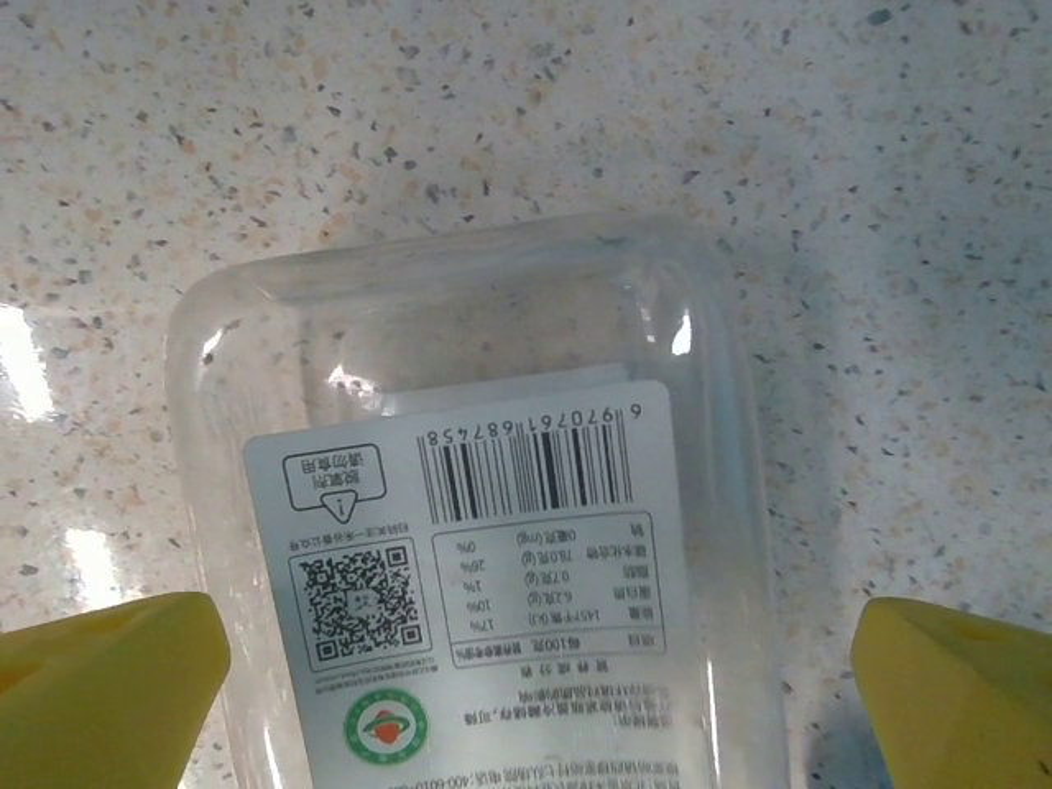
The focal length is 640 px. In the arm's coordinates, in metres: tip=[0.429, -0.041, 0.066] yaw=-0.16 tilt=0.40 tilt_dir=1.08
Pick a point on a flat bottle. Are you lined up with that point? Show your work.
Flat bottle: at (492, 543)
Spot straight below the gripper: (531, 617)
Error right in the image: about -0.006 m
Error up in the image: about 0.011 m
Image right, in the arm's axes = (cos(yaw), sin(yaw)) = (cos(-0.16), sin(-0.16)) = (0.987, -0.159)
Image up, in the arm's axes = (-sin(yaw), cos(yaw)) = (0.159, 0.987)
Move = error right * image right + error up * image up = -0.006 * (0.987, -0.159) + 0.011 * (0.159, 0.987) = (-0.004, 0.012) m
New position = tip + move = (0.429, -0.041) + (-0.004, 0.012) = (0.425, -0.029) m
Length of the move = sqrt((-0.004)^2 + 0.012^2) = 0.013 m
Lined up (within 0.02 m)? 0.013 < 0.02, so yes
